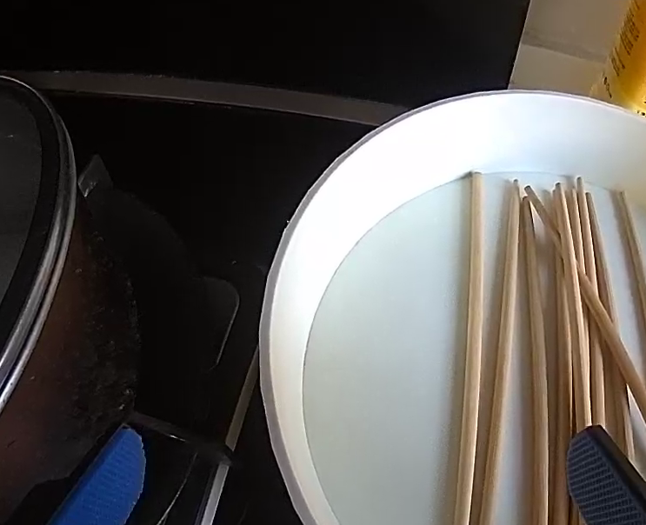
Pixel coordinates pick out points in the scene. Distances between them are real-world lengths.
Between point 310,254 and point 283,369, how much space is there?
0.056 m

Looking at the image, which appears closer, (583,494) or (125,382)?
(583,494)

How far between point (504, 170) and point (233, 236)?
0.544ft

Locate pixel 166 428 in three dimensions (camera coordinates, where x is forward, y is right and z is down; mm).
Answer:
(199, -63, 65)

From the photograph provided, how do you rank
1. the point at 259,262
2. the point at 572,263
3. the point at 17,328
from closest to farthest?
the point at 17,328 < the point at 572,263 < the point at 259,262

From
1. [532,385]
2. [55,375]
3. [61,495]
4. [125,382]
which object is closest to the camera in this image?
[61,495]

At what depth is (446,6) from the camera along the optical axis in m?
0.281

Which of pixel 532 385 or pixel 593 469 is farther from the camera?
pixel 532 385

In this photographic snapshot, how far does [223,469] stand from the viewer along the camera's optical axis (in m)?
0.244

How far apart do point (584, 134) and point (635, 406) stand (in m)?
0.153

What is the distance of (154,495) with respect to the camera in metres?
0.191

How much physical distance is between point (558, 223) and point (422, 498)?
16.9 centimetres

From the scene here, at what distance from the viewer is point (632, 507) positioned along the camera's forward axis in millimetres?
74

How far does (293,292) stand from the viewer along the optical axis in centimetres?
22.4

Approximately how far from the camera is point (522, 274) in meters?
0.266

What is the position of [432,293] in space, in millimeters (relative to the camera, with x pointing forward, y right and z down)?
(263, 55, 15)

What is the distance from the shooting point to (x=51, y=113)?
158mm

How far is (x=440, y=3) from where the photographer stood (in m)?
0.281

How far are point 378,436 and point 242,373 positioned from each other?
0.267 ft

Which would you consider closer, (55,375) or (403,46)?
(55,375)

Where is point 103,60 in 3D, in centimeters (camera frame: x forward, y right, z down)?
(38.8, -18.1, -16.5)

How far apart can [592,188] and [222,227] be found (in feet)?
0.745

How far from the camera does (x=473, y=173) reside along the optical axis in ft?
0.977
